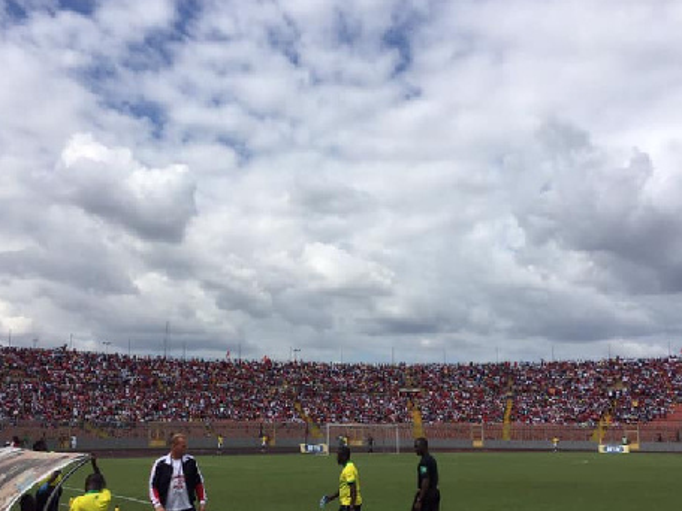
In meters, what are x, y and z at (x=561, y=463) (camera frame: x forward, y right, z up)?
(43.55, 12.80, -12.12)

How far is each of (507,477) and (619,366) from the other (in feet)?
170

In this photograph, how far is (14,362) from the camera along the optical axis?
6710 centimetres

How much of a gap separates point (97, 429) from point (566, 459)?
34.6 metres

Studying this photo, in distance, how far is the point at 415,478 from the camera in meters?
31.6

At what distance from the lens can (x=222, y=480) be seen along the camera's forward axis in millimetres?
30852

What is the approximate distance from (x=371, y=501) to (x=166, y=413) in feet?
153

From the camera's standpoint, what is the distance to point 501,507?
21298mm

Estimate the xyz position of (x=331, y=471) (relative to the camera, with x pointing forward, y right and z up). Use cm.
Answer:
(3662, -48, -1057)

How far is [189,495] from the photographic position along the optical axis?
11.5 metres

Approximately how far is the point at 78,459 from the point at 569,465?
1424 inches

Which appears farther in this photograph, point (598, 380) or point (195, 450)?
point (598, 380)

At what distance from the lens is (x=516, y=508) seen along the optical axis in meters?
20.9

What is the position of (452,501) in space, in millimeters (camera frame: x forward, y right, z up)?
(22920, 3411, -7539)

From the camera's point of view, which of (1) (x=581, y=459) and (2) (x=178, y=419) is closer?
(1) (x=581, y=459)

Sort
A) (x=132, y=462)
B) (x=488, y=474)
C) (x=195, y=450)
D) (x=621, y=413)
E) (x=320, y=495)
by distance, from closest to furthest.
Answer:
1. (x=320, y=495)
2. (x=488, y=474)
3. (x=132, y=462)
4. (x=195, y=450)
5. (x=621, y=413)

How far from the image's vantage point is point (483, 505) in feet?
71.2

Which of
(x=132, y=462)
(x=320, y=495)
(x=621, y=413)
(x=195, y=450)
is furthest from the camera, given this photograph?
(x=621, y=413)

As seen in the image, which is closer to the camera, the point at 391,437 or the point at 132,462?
the point at 132,462

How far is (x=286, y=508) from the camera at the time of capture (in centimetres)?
2083

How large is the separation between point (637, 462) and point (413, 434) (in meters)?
25.7

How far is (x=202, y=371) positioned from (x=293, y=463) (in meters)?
36.3

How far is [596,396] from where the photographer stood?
73894mm
